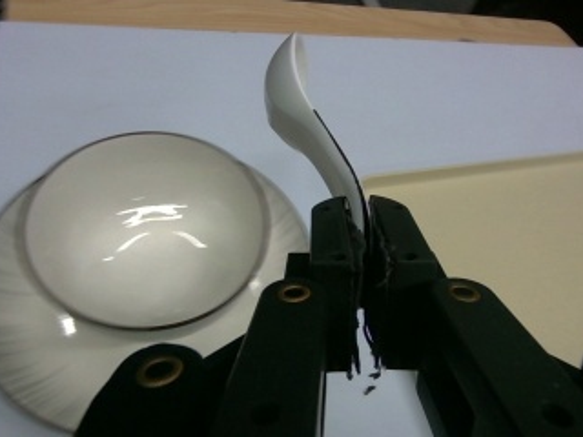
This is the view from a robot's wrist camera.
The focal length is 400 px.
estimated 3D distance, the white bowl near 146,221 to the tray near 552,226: 35.3 centimeters.
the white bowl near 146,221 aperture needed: 11.3 centimeters.
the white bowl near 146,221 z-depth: 23.3 centimeters.
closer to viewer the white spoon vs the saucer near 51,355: The white spoon.
